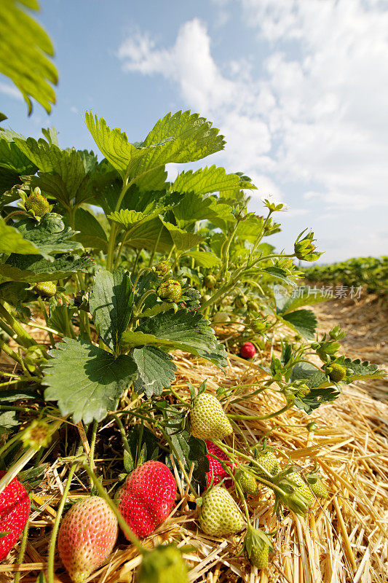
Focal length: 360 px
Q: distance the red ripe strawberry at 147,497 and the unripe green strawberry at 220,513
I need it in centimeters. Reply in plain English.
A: It comes to 4.1 centimetres.
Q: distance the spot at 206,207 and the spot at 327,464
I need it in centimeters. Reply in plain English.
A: It comes to 22.9 centimetres.
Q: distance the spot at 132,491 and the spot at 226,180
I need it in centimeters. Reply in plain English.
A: It comes to 21.5 centimetres.
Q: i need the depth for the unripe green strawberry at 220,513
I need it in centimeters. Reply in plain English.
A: That's 19.7 centimetres.
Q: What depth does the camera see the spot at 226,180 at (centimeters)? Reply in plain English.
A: About 27.2 centimetres from the camera.
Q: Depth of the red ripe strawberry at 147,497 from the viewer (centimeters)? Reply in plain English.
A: Roughly 19.2 centimetres.
